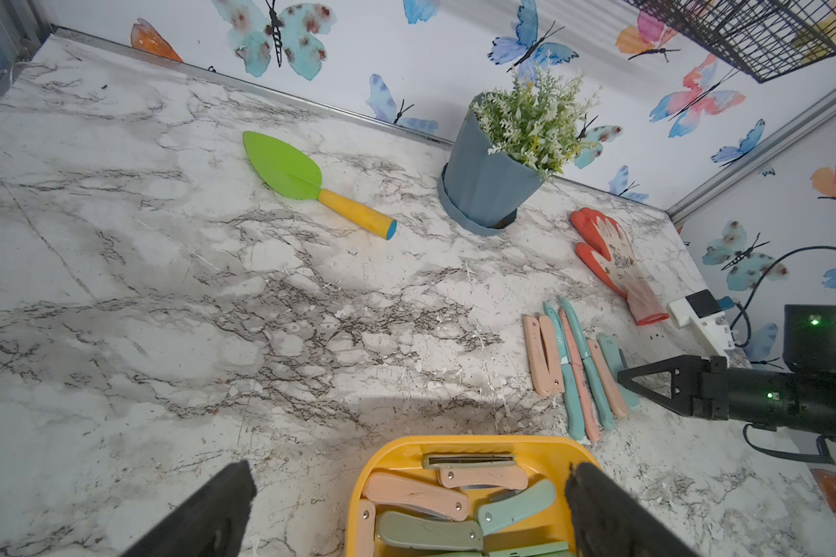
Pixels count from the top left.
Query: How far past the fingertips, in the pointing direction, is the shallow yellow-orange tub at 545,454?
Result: 0.154 m
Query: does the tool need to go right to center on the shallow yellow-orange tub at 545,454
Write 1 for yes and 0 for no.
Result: 1
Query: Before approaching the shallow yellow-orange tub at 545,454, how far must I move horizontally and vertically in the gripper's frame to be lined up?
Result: right 0.138 m, down 0.187 m
